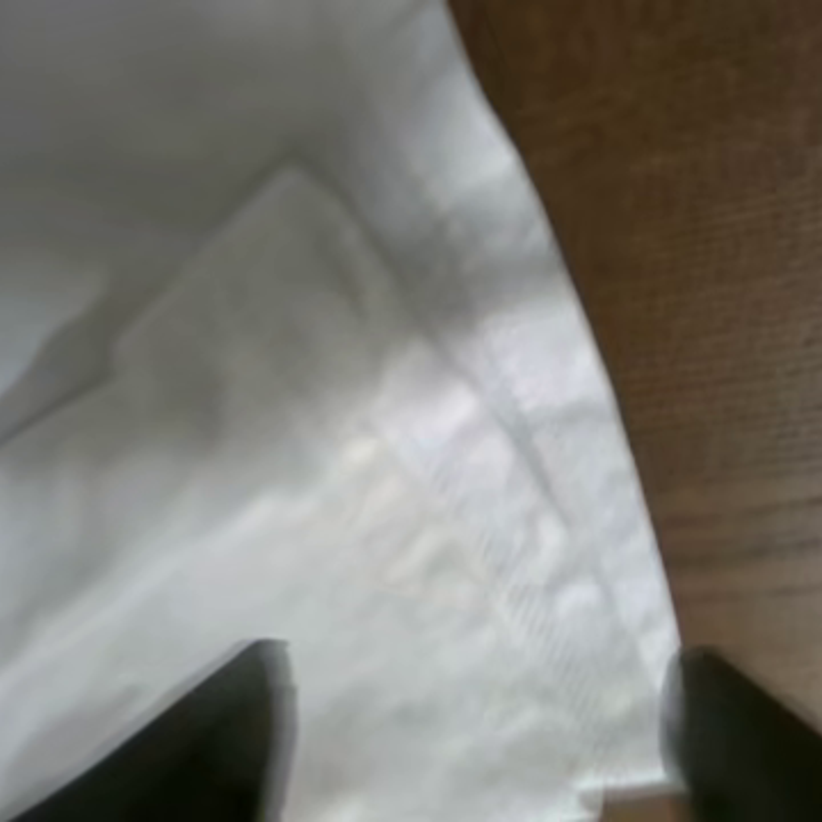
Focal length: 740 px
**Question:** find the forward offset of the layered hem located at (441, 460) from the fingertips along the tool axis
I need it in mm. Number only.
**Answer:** 70

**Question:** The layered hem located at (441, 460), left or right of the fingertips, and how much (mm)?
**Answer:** left: 8

